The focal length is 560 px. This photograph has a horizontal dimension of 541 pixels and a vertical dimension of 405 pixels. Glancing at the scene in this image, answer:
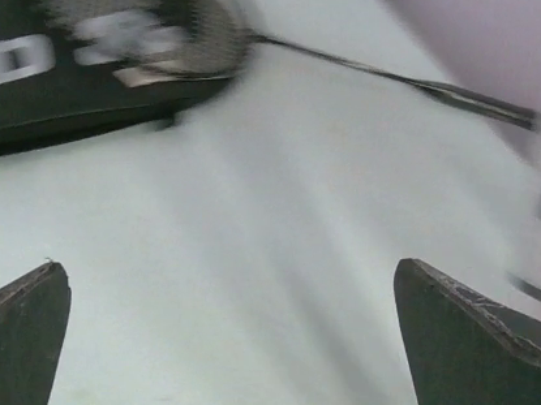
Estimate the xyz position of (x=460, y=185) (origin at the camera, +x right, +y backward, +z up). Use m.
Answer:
(0.213, -0.645, 0.019)

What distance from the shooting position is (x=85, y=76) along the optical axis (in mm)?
510

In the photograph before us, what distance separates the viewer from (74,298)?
389mm

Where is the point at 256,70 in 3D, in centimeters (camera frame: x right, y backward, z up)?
(-1.7, -62.3, 14.6)

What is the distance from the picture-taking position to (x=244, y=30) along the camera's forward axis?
0.628 m

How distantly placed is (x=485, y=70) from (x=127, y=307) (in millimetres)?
647

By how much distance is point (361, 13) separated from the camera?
0.796 m

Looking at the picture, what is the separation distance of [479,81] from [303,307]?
532 millimetres

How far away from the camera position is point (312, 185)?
1.810 ft

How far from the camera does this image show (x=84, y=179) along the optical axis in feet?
1.477

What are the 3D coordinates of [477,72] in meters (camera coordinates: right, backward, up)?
(0.300, -0.832, 0.189)

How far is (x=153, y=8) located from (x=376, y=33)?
1.078ft

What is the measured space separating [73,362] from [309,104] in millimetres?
380

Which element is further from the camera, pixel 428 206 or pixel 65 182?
pixel 428 206

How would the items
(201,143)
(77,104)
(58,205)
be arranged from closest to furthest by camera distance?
(58,205), (77,104), (201,143)

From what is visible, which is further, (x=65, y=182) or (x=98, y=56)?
(x=98, y=56)

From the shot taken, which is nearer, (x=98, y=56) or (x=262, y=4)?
(x=98, y=56)

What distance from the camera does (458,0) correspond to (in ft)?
2.730

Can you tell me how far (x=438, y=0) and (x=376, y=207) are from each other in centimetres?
44.4

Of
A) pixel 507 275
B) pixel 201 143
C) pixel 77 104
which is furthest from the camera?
pixel 507 275

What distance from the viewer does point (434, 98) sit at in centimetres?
73.1

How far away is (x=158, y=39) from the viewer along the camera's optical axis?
57.1cm

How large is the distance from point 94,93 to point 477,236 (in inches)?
16.29
